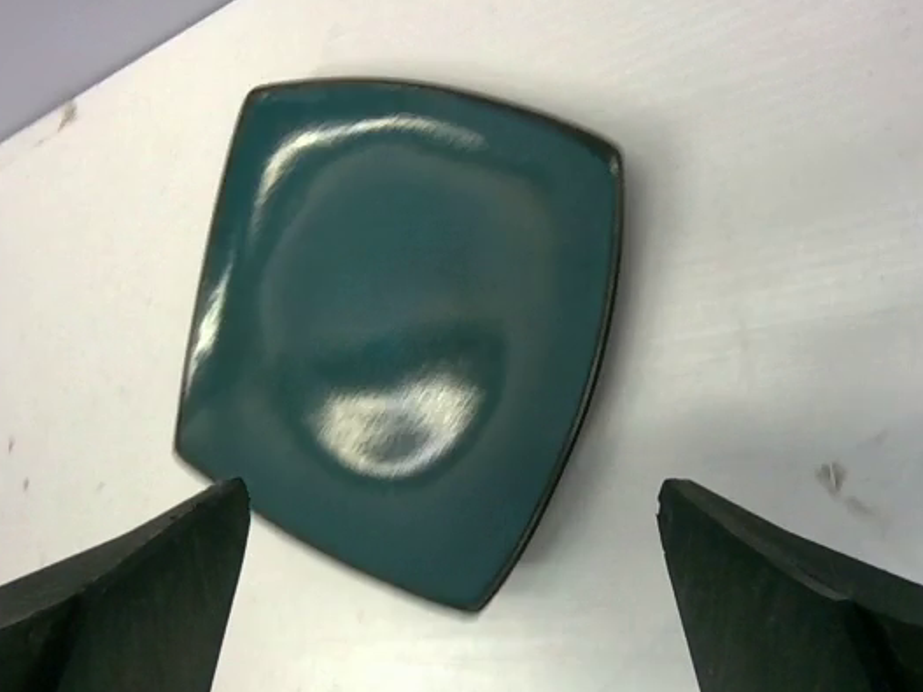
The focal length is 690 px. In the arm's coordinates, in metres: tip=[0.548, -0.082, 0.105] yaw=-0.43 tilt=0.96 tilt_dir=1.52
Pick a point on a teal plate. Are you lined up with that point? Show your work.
Teal plate: at (408, 275)
Where the gripper would land, going straight down: (595, 461)
Error right in the image ≈ -0.064 m
Error up in the image ≈ 0.068 m
Image right, in the arm's axes = (cos(yaw), sin(yaw)) = (cos(-0.43), sin(-0.43)) = (0.909, -0.417)
Image up, in the arm's axes = (-sin(yaw), cos(yaw)) = (0.417, 0.909)
Move = error right · image right + error up · image up = -0.064 · (0.909, -0.417) + 0.068 · (0.417, 0.909) = (-0.030, 0.089) m
Goal = tip + move = (0.548, -0.082) + (-0.030, 0.089) = (0.518, 0.007) m
Distance to move = √((-0.030)² + 0.089²) = 0.094 m
Lined up (within 0.02 m)? 0.094 ≥ 0.02, so no
